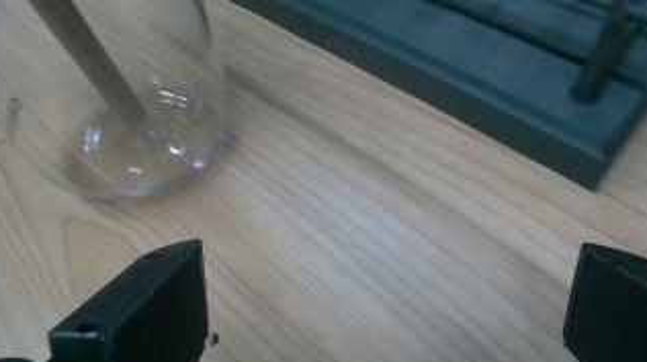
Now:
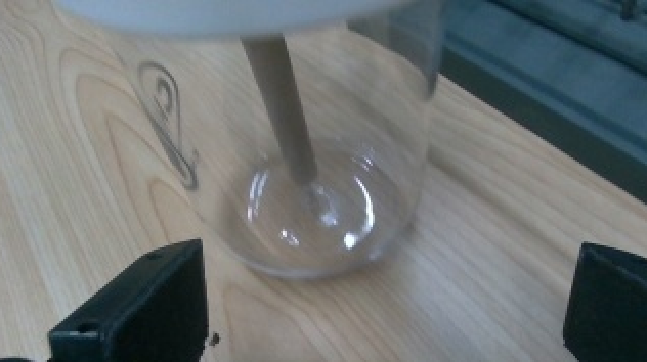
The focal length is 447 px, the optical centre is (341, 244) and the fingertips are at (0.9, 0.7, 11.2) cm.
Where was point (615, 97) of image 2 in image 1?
[400, 19]
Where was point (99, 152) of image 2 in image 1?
out of view
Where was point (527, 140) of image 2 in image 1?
[338, 67]
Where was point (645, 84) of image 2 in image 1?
[425, 6]
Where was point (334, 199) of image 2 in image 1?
[163, 135]
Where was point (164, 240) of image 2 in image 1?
[8, 190]
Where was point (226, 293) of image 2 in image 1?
[65, 224]
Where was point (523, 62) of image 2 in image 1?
out of view
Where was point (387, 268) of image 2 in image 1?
[208, 183]
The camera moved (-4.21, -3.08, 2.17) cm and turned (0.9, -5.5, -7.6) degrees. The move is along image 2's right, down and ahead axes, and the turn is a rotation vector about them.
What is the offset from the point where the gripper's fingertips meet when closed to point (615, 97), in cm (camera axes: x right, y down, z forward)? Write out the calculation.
In image 1: (400, 19)
Lens distortion: small
Corrected for the turn = (400, 19) rotated by (-0.9, 5.5, 7.6) degrees = (473, 36)
Parallax in x = 473 − 615 = -142 px
Pixels from centre = 473 − 341 = 132 px
Depth = (focal length × move right − pixels from centre × move ahead) / parallax = (447 × (-4.21) − 132 × 2.17) / (-142) = (-1881.87 − 286.44) / (-142) = -2168.31 / (-142) = 15.3 cm
Right of the camera = (x − centre x) × depth / focal length = (615 − 341) × 15.3 / 447 = 9.4 cm
Down from the camera = (y − centre y) × depth / focal length = (97 − 244) × 15.3 / 447 = -5.0 cm
From the fingertips = (right, down, depth) − fingertips = (9.4, -5.0, 15.3) − (0.9, 0.7, 11.2) = (8.5, -5.7, 4.1) cm
If I closed now, would that point be between the fingertips? no
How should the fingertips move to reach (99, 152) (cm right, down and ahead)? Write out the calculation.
In image 1: out of view, so can't triangulate
Depth by eye ≈ 17.8 cm
Right of the camera = (x − centre x) × depth / focal length = (99 − 341) × 17.8 / 447 = -9.6 cm
Down from the camera = (y − centre y) × depth / focal length = (152 − 244) × 17.8 / 447 = -3.7 cm
From the fingertips = (right, down, depth) − fingertips = (-9.6, -3.7, 17.8) − (0.9, 0.7, 11.2) = (-10.5, -4.4, 6.6) cm
If I closed now, would that point be between the fingertips? no
